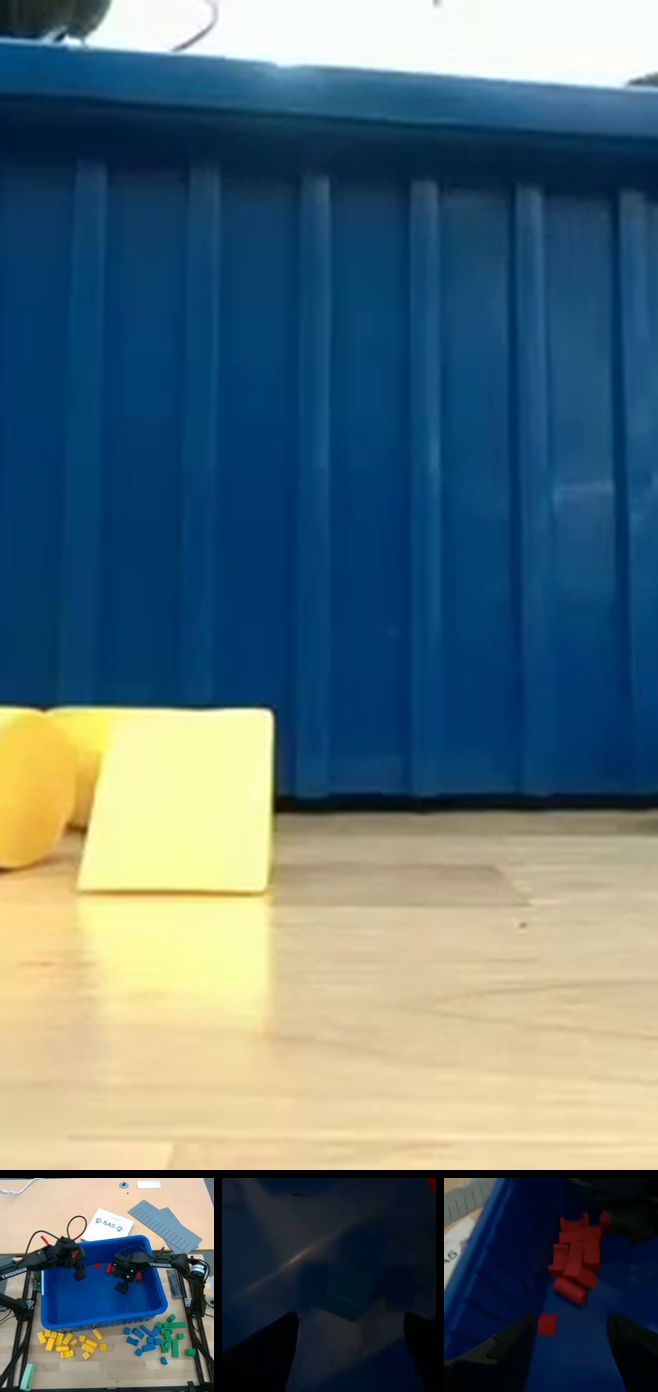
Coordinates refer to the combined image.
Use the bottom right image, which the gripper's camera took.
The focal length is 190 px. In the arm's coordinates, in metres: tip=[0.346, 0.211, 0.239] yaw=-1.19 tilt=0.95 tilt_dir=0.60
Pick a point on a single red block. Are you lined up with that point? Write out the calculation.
Single red block: pixel (547, 1324)
Going straight down, the gripper lands at: (605, 1374)
Offset right in the picture ≈ -0.090 m
Offset up in the picture ≈ 0.085 m
Picture right, in the arm's axes = (cos(yaw), sin(yaw)) = (cos(-1.19), sin(-1.19)) = (0.372, -0.928)
Picture up, in the arm's axes = (-sin(yaw), cos(yaw)) = (0.928, 0.372)
Move = offset right × picture right + offset up × picture up = -0.090 × (0.372, -0.928) + 0.085 × (0.928, 0.372) = (0.045, 0.115) m
Goal = tip + move = (0.346, 0.211) + (0.045, 0.115) = (0.391, 0.326) m
Distance to move = √(0.045² + 0.115²) = 0.123 m
Lined up (within 0.02 m)? 0.123 ≥ 0.02, so no
